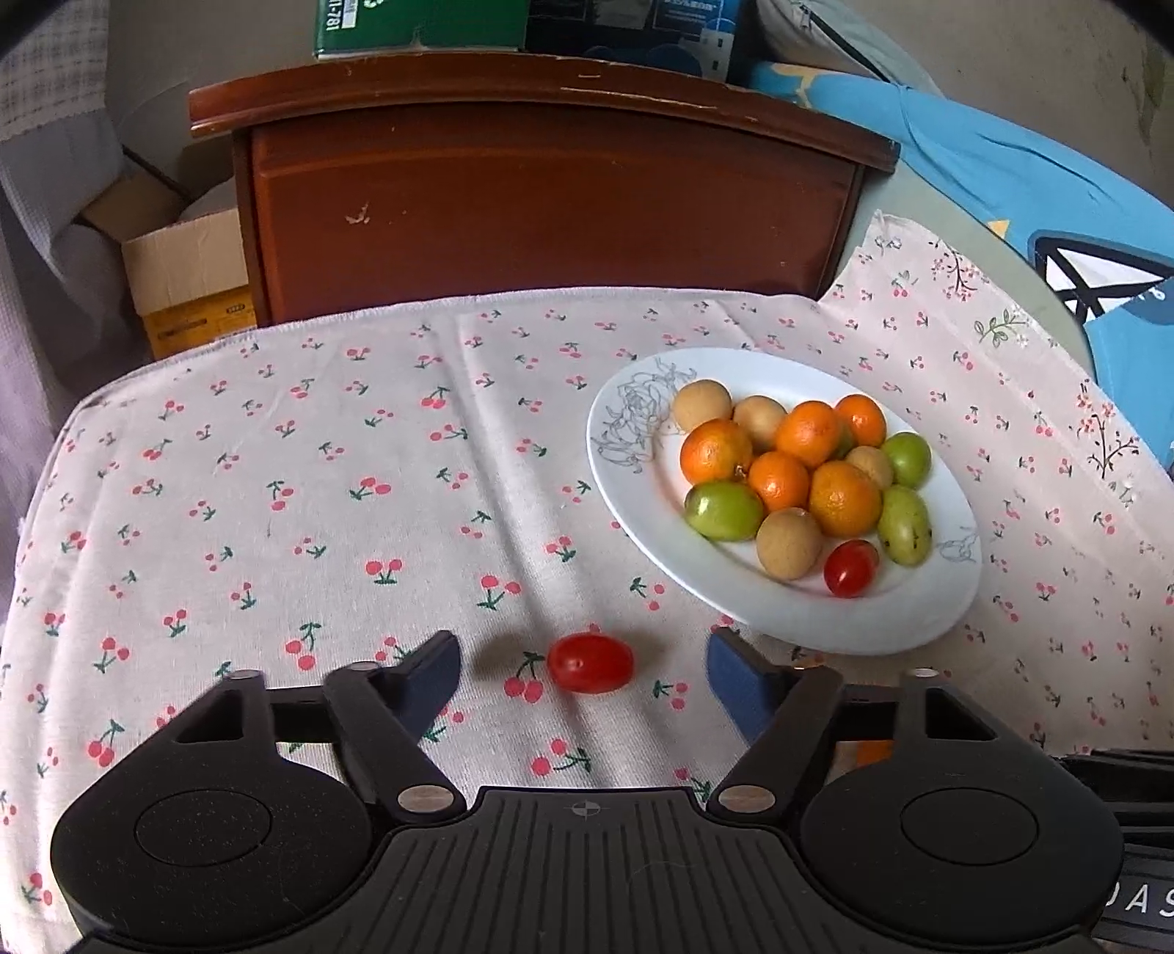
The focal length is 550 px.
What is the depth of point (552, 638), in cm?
18.3
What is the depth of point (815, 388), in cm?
30.6
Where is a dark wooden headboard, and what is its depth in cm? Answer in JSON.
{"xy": [405, 177], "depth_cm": 26.3}
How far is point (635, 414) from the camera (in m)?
0.259
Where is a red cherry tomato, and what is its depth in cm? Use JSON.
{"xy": [593, 664], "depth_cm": 16.3}
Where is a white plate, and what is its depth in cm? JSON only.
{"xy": [633, 439], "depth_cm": 24.6}
